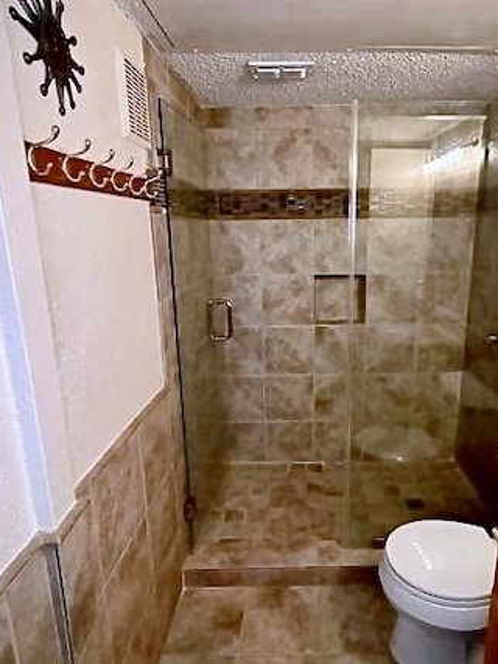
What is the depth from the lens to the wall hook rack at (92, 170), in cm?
105.5
